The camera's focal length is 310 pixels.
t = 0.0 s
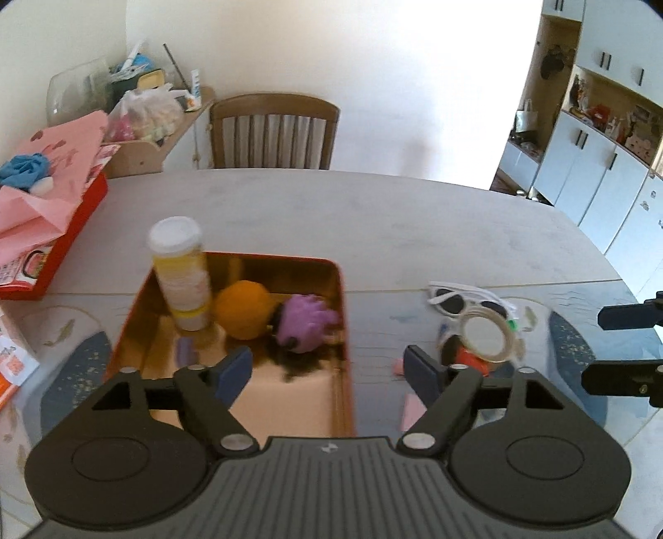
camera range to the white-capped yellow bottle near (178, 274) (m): 0.229
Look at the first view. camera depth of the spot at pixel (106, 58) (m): 0.586
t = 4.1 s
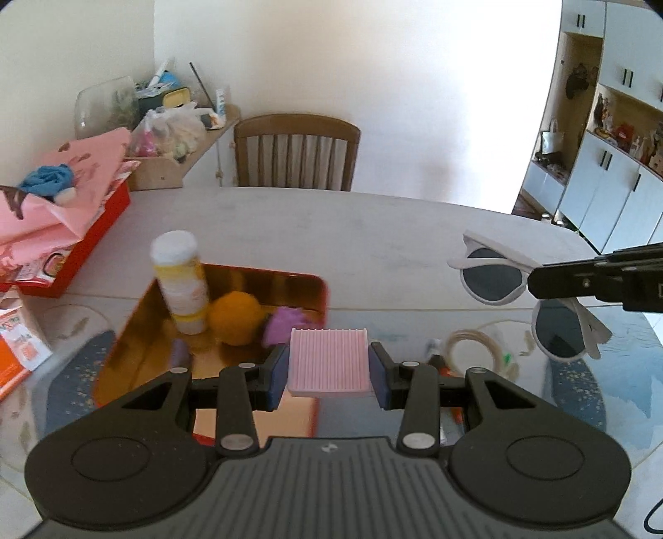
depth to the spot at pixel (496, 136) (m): 1.097
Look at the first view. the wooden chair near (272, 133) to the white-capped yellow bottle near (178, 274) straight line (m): 0.953
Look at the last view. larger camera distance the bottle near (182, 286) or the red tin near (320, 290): red tin
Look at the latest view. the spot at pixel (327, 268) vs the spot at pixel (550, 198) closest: spot at pixel (327, 268)
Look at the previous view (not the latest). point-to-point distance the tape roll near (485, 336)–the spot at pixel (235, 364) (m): 0.279
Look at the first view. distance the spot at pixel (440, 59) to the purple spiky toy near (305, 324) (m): 1.188
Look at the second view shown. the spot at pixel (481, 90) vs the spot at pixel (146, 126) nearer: spot at pixel (146, 126)
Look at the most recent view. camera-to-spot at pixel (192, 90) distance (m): 0.867
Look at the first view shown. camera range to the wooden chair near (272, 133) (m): 1.027
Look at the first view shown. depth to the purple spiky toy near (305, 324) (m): 0.255
